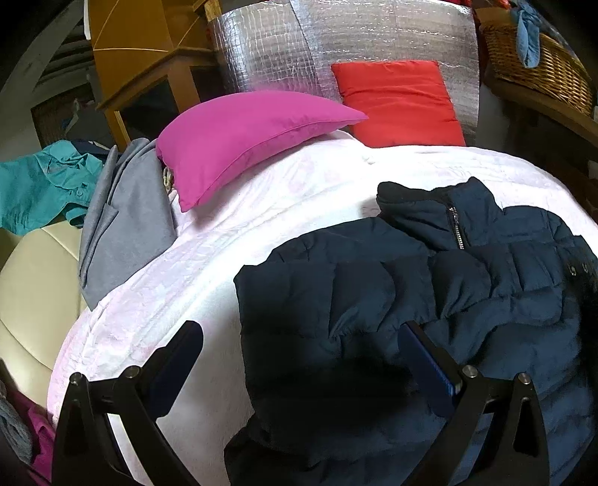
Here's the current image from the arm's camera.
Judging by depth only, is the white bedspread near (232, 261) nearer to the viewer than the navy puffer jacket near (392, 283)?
No.
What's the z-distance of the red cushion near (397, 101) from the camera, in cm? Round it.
53 cm.
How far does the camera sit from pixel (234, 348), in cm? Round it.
21 cm.
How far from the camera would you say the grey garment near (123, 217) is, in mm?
358 mm.
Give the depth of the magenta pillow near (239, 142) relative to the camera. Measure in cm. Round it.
32 cm.
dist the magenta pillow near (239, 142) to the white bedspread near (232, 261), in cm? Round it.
19 cm.
